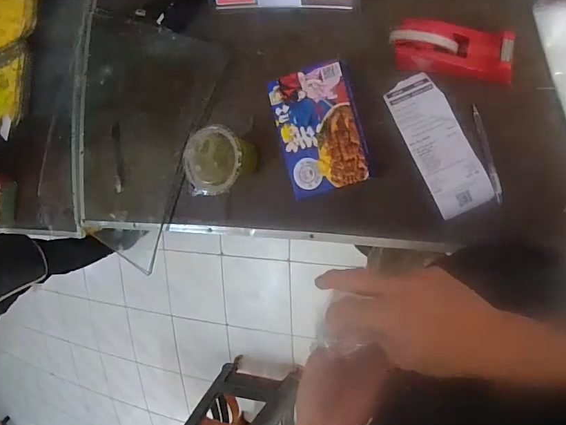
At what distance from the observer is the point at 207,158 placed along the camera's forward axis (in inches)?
23.88

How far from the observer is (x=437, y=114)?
1.833 ft

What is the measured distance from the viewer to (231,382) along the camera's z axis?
1.719 metres

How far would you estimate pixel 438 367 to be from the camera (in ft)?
1.039

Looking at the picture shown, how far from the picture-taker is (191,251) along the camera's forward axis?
1.746m

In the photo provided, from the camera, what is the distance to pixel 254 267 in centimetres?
166.8

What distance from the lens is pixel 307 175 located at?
1.936 feet

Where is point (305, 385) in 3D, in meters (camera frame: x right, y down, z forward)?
(0.017, 0.159, 0.372)

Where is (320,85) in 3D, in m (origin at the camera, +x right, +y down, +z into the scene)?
(0.044, -0.175, 0.571)

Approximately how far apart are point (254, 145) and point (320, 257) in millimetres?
969

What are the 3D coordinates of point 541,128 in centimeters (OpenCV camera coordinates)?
(34.6, -13.1, 50.4)

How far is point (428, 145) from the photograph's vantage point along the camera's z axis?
558 mm

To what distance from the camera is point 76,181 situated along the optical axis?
84.6cm

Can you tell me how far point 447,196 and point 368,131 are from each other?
0.475 ft
